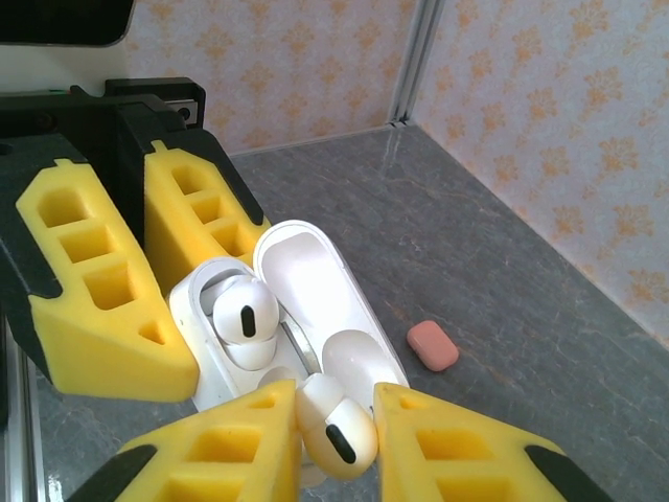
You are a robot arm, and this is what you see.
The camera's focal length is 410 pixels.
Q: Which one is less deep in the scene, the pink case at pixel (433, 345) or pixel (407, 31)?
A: The pink case at pixel (433, 345), I think.
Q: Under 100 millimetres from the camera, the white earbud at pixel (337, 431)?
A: Yes
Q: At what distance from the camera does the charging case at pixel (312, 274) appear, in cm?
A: Close to 10.5 centimetres.
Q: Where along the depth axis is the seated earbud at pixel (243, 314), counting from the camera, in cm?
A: Close to 9.1 centimetres.
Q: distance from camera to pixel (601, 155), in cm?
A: Maybe 58.0 centimetres.
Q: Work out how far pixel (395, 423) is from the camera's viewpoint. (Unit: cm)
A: Maybe 7.1 centimetres.
